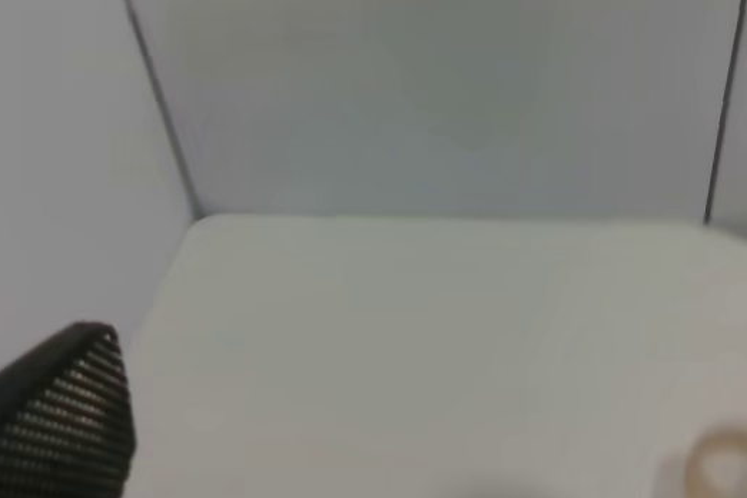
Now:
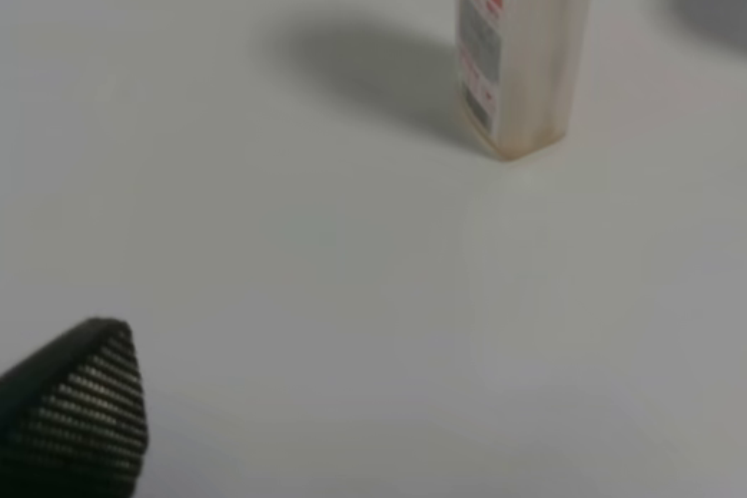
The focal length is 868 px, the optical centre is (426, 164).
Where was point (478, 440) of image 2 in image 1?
out of view
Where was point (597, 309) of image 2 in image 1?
out of view
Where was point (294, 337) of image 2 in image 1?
out of view
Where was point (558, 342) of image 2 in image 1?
out of view
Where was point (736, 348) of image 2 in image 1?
out of view
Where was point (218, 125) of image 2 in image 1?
out of view
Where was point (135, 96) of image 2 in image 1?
out of view
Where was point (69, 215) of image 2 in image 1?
out of view
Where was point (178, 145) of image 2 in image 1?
out of view
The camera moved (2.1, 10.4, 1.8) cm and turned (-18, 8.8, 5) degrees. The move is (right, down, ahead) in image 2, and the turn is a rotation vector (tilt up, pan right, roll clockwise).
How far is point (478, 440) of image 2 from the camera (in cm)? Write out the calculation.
Match in image 1: out of view, so can't triangulate
Estimated depth ~ 30.9 cm
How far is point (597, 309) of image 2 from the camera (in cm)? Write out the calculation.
Match in image 1: out of view, so can't triangulate
Estimated depth ~ 34.2 cm
